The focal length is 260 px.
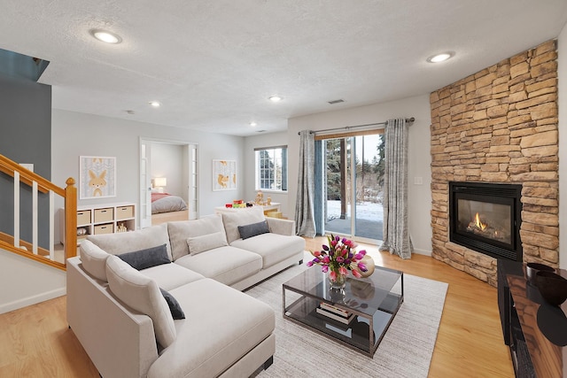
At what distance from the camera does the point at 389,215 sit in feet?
14.4

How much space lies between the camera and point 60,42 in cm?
239

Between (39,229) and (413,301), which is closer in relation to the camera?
(413,301)

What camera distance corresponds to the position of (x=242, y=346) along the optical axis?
1.56 metres

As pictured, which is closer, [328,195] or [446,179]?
[446,179]

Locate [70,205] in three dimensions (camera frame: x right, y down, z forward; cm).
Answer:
(-244, 19, 295)

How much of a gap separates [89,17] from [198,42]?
827mm

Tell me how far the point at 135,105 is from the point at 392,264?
5018 mm

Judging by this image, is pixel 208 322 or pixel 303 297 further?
pixel 303 297

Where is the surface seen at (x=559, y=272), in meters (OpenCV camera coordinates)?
(2.01, 0.61, 1.87)

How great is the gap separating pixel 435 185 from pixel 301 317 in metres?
3.00

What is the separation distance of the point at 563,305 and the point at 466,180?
231 centimetres

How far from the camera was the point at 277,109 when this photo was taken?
15.9ft

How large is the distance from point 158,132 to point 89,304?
5.20 m

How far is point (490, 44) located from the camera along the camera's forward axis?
2527 millimetres

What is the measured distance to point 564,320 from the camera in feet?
4.35

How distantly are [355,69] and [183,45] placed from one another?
1.91 metres

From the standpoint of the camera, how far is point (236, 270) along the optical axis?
2703 millimetres

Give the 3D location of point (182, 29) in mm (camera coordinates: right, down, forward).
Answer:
(-867, -1362, 2201)

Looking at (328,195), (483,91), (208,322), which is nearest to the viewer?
(208,322)

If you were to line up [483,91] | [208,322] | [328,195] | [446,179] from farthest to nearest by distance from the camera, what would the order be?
[328,195] > [446,179] > [483,91] > [208,322]

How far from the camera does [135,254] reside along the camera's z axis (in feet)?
7.84

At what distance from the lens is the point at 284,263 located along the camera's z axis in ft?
11.4
